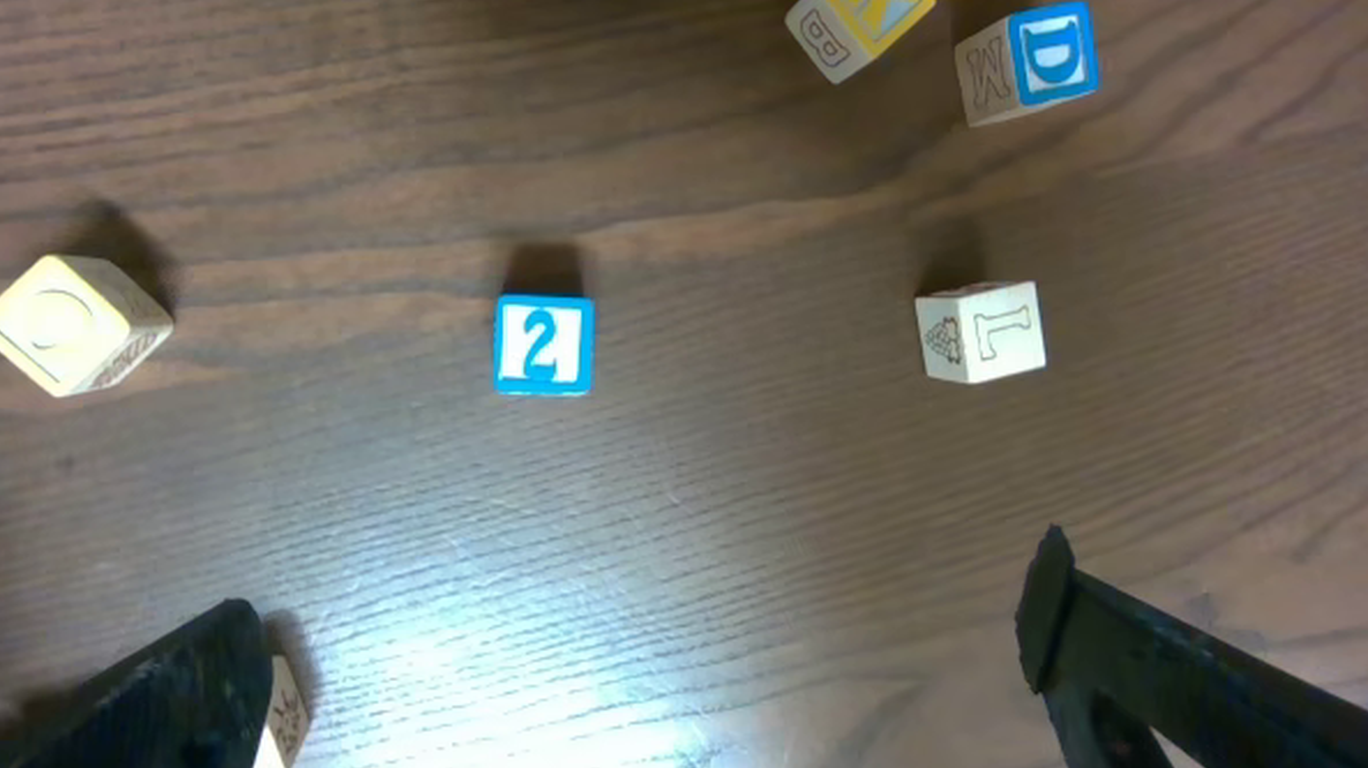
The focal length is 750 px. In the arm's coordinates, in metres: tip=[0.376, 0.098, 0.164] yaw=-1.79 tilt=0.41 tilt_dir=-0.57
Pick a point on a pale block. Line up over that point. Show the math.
Pale block: pixel (74, 324)
Where the gripper would land: (558, 454)
Gap right in the picture ≈ -0.137 m
Gap up in the picture ≈ 0.043 m
Picture right, in the arm's axes = (cos(yaw), sin(yaw)) = (cos(-1.79), sin(-1.79)) = (-0.217, -0.976)
Picture up, in the arm's axes = (-sin(yaw), cos(yaw)) = (0.976, -0.217)
Move = gap right × picture right + gap up × picture up = -0.137 × (-0.217, -0.976) + 0.043 × (0.976, -0.217) = (0.072, 0.124) m
Goal = tip + move = (0.376, 0.098) + (0.072, 0.124) = (0.448, 0.222) m
Distance to move = √(0.072² + 0.124²) = 0.143 m
Lined up already (within 0.02 m)? 0.143 ≥ 0.02, so no
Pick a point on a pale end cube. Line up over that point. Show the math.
Pale end cube: pixel (284, 729)
Where the gripper would land: (558, 454)
Gap right in the picture ≈ -0.089 m
Gap up in the picture ≈ -0.088 m
Picture right, in the arm's axes = (cos(yaw), sin(yaw)) = (cos(-1.79), sin(-1.79)) = (-0.217, -0.976)
Picture up, in the arm's axes = (-sin(yaw), cos(yaw)) = (0.976, -0.217)
Move = gap right × picture right + gap up × picture up = -0.089 × (-0.217, -0.976) + (-0.088) × (0.976, -0.217) = (-0.067, 0.106) m
Goal = tip + move = (0.376, 0.098) + (-0.067, 0.106) = (0.309, 0.204) m
Distance to move = √((-0.067)² + 0.106²) = 0.125 m
Lined up already (within 0.02 m)? 0.125 ≥ 0.02, so no
